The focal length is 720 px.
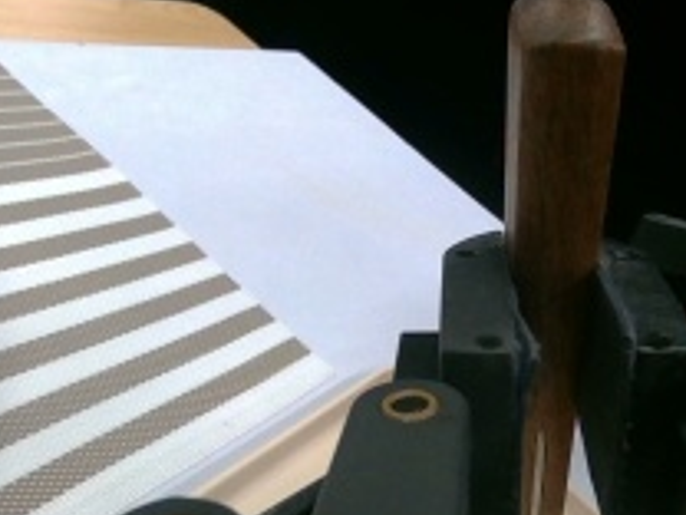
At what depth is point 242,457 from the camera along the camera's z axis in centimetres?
26.9

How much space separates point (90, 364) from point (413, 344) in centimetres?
20.8

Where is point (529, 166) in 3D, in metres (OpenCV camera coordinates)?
(0.023, -0.012, 0.088)

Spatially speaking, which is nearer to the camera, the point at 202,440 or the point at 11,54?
the point at 202,440

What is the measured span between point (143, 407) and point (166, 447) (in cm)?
1.8

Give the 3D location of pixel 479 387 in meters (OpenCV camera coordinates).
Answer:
(0.015, 0.014, 0.078)

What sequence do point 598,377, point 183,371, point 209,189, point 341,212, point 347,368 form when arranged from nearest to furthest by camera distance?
1. point 598,377
2. point 183,371
3. point 347,368
4. point 209,189
5. point 341,212

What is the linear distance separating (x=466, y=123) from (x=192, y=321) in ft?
3.237

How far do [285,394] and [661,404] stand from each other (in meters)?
0.239

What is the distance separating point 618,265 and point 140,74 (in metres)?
0.417

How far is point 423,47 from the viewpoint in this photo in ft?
4.098

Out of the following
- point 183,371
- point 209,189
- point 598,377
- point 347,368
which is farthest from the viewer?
point 209,189

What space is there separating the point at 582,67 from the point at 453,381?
39 mm

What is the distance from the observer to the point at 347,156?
19.87 inches

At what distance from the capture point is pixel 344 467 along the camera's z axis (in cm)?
6.4

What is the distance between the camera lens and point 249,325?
1.072 feet

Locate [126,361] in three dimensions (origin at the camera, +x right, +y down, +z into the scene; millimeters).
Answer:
(-79, 39, 283)

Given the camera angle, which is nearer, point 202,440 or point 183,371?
point 202,440

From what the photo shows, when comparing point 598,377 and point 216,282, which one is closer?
point 598,377

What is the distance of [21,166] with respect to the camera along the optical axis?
34.6 cm

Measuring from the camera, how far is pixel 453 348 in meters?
0.078

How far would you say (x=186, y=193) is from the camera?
38.6cm

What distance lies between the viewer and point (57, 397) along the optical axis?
0.846 ft
